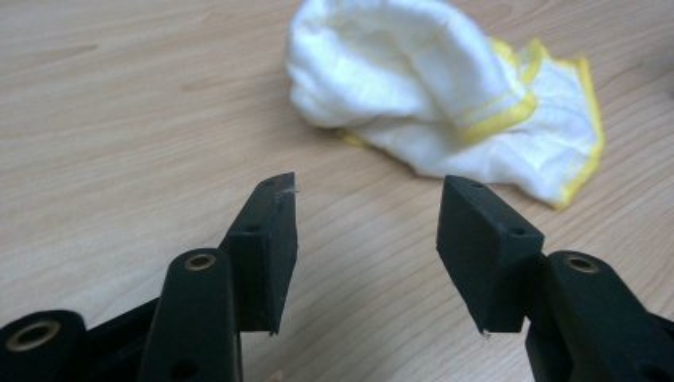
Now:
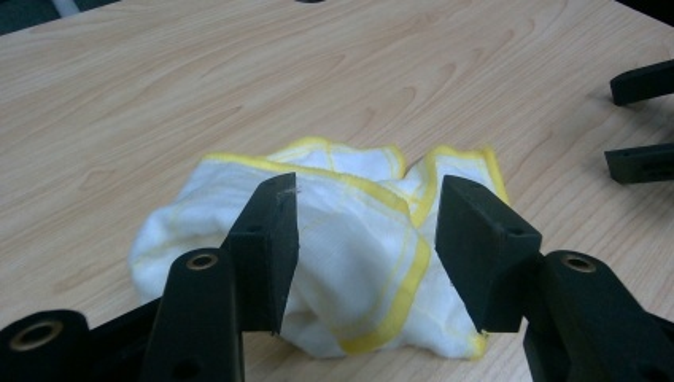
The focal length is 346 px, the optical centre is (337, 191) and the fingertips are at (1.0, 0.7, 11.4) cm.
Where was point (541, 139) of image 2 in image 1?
[630, 66]
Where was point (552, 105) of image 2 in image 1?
[644, 43]
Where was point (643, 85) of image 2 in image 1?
out of view
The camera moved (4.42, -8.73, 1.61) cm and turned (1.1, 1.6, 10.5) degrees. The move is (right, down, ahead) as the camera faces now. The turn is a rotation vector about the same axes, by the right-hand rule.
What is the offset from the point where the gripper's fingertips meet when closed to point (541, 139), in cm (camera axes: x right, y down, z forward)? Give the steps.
In image 1: (630, 66)
Lens distortion: small
Corrected for the turn = (630, 66) rotated by (-1.1, -1.6, -10.5) degrees = (586, 27)
Shift in y = 27 − 139 = -112 px
Pixels from centre = 27 − 191 = -164 px
Depth = (focal length × move down − pixels from centre × move ahead) / shift = (346 × (-8.73) − (-164) × 1.61) / (-112) = (-3020.58 − (-264.04)) / (-112) = -2756.54 / (-112) = 24.6 cm
Right of the camera = (x − centre x) × depth / focal length = (541 − 337) × 24.6 / 346 = 14.5 cm
Down from the camera = (y − centre y) × depth / focal length = (139 − 191) × 24.6 / 346 = -3.7 cm
Offset = (right, down, depth) − fingertips = (14.5, -3.7, 24.6) − (1.0, 0.7, 11.4) = (13.5, -4.4, 13.2) cm
If I closed now, would that point be between the fingertips? no
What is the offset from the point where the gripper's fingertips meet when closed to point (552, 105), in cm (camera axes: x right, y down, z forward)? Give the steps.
In image 1: (644, 43)
Lens distortion: small
Corrected for the turn = (644, 43) rotated by (-1.1, -1.6, -10.5) degrees = (594, 3)
Shift in y = 3 − 105 = -102 px
Pixels from centre = 3 − 191 = -188 px
Depth = (focal length × move down − pixels from centre × move ahead) / shift = (346 × (-8.73) − (-188) × 1.61) / (-102) = (-3020.58 − (-302.68)) / (-102) = -2717.9 / (-102) = 26.6 cm
Right of the camera ≈ 16.7 cm
Down from the camera ≈ -6.7 cm
Offset = (right, down, depth) − fingertips = (16.7, -6.7, 26.6) − (1.0, 0.7, 11.4) = (15.7, -7.4, 15.2) cm
If I closed now, would that point be between the fingertips? no
